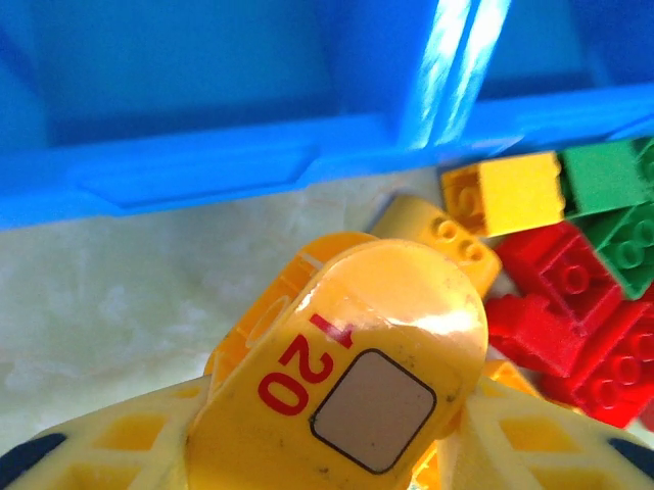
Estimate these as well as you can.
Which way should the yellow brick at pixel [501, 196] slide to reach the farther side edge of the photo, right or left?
left
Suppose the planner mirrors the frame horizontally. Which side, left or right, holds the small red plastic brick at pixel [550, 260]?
left
